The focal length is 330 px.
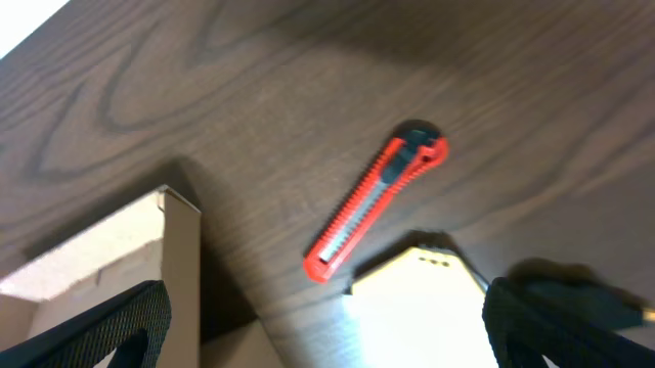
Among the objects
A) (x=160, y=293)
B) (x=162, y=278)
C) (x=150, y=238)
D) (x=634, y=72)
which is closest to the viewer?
(x=160, y=293)

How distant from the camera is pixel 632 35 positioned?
0.221 m

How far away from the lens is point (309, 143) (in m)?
0.265

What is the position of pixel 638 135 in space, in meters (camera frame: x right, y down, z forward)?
(0.215, -0.032, 0.226)

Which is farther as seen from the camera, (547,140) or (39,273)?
(39,273)

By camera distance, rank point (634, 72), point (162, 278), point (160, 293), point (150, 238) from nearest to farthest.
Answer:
point (160, 293)
point (162, 278)
point (634, 72)
point (150, 238)

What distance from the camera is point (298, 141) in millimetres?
266

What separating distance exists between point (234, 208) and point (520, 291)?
0.236 meters

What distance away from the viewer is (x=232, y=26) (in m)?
0.267

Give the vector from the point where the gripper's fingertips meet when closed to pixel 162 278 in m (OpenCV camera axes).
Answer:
(-0.100, 0.024, 0.108)

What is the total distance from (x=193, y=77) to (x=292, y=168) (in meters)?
0.113

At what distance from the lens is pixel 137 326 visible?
0.081 m

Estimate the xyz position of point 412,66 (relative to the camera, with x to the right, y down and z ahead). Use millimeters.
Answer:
(66, -86, 246)

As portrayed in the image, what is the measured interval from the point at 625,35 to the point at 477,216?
0.155 metres

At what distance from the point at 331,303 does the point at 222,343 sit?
95 millimetres

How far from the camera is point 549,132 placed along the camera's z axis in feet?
0.771

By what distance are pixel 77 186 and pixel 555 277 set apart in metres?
0.410

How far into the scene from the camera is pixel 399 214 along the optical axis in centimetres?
25.8

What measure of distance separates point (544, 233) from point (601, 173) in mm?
56

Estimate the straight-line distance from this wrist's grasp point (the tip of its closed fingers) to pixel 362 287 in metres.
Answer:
0.165

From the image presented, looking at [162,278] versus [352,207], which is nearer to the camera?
[162,278]

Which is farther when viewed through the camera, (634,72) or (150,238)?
(150,238)

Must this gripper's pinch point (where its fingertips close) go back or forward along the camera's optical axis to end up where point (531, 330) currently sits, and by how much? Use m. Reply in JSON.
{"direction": "back", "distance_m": 0.022}

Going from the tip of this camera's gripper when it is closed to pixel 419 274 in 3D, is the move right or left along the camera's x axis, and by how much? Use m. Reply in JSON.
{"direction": "right", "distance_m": 0.069}

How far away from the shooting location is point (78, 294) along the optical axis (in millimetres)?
291

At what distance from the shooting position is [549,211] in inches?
9.45

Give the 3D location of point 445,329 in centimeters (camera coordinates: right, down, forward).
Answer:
(8.9, 10.8, 24.1)
